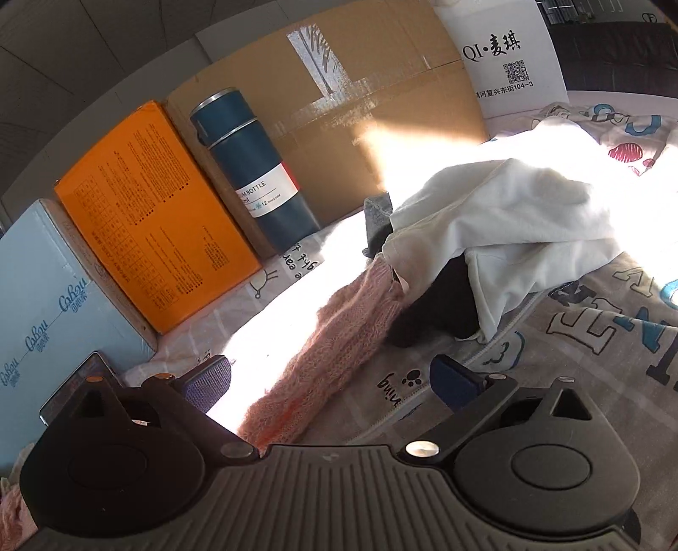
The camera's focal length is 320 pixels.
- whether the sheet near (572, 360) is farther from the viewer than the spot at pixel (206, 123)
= no
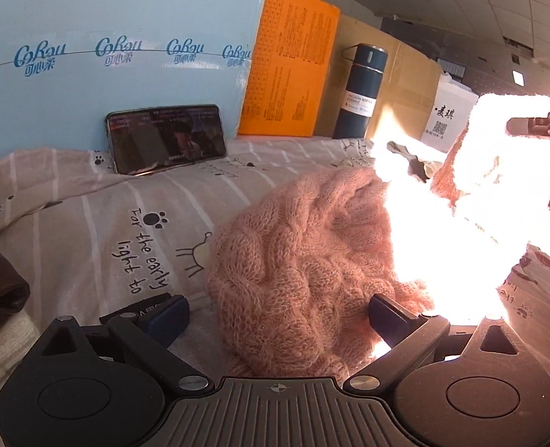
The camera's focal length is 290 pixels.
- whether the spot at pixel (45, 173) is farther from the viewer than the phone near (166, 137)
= no
